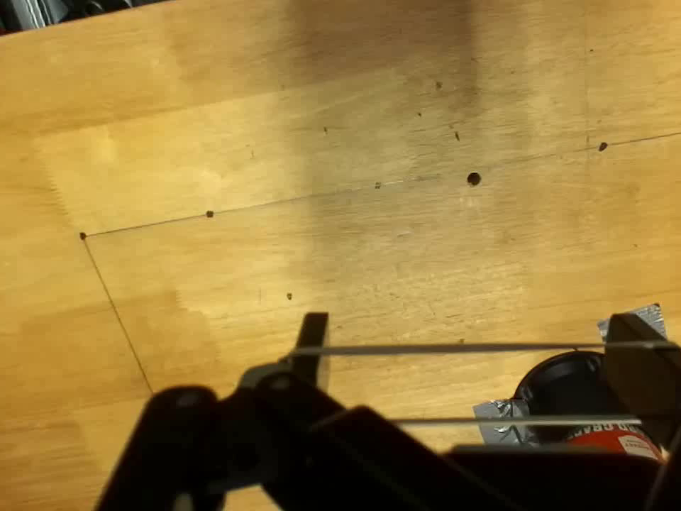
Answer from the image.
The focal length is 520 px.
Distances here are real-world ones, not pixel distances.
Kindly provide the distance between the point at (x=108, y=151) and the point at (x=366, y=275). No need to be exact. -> My estimate is 209 millimetres.
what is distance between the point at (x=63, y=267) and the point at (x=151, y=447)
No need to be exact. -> Approximately 385 millimetres.
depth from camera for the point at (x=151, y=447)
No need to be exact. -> 91 millimetres.
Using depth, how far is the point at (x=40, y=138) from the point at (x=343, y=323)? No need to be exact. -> About 261 millimetres.
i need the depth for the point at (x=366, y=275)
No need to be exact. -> I'd estimate 406 millimetres.
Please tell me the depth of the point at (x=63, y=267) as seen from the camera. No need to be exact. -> 427 millimetres.
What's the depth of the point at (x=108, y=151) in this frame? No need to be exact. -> 387 millimetres.
